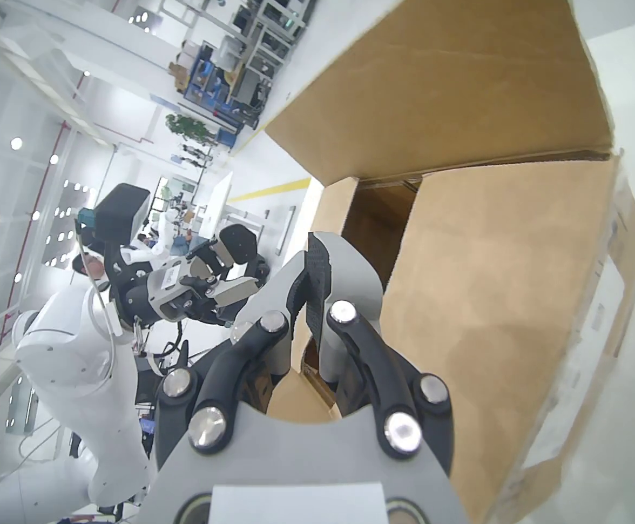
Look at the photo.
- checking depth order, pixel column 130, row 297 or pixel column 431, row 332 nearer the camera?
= pixel column 431, row 332
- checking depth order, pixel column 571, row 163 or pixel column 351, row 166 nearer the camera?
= pixel column 571, row 163
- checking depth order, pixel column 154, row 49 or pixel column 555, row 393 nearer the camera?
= pixel column 555, row 393
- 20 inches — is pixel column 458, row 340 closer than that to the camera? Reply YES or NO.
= YES.
